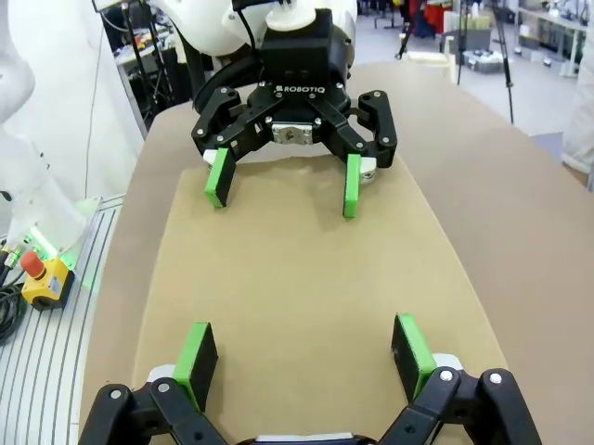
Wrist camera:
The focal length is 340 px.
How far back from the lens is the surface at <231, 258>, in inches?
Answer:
Maybe 8.0 inches.
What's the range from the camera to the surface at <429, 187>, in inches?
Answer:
14.0 inches.
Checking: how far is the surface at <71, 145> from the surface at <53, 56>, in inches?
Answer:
roughly 17.5 inches
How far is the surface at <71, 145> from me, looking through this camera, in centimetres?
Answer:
Approximately 131.2 centimetres.
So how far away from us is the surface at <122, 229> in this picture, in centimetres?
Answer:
38.4 centimetres or so.
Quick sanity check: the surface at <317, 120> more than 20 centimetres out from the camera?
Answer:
yes
